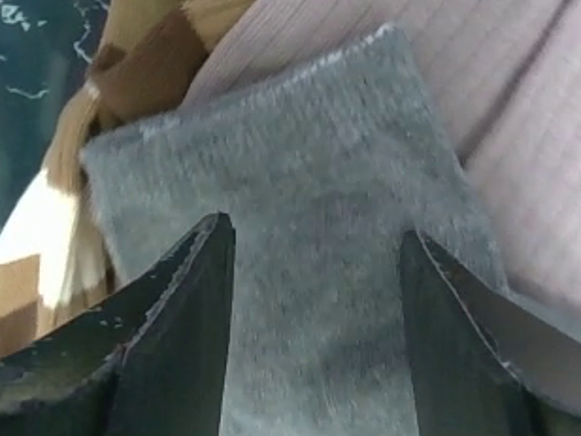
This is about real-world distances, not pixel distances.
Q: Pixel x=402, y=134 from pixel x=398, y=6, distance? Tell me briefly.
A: Approximately 2.6 centimetres.
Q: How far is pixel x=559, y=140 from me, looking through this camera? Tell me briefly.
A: The camera is 15.2 centimetres from pixel x=559, y=140.
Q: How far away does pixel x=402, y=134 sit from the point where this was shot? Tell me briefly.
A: I'd estimate 15.0 centimetres.
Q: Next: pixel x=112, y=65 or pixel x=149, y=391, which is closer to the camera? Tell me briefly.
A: Pixel x=149, y=391 is nearer.
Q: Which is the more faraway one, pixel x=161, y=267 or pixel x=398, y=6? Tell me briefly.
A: Pixel x=398, y=6 is farther.
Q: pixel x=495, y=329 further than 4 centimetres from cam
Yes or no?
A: Yes.
